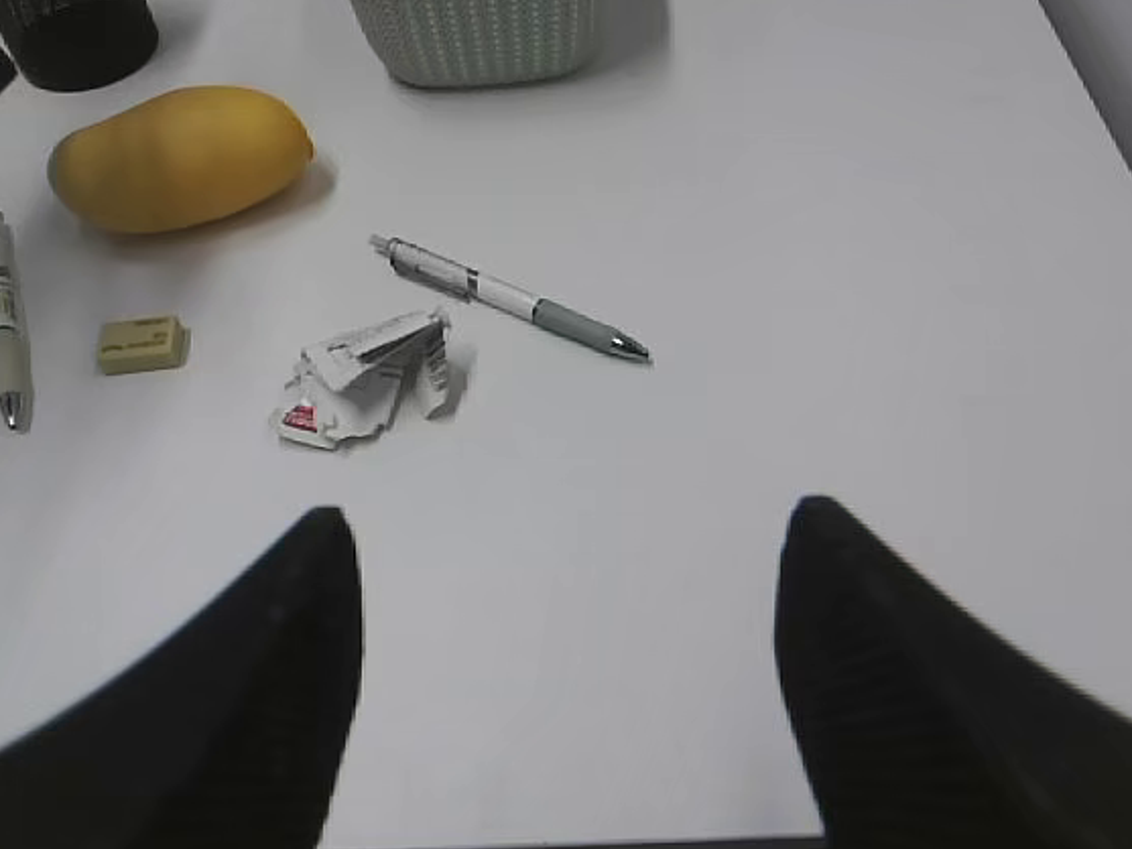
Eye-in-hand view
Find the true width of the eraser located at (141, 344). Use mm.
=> 23 mm
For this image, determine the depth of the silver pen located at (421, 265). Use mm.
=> 452 mm
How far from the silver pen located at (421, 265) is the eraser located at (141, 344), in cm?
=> 12.3 cm
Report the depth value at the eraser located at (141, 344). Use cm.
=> 42.7 cm
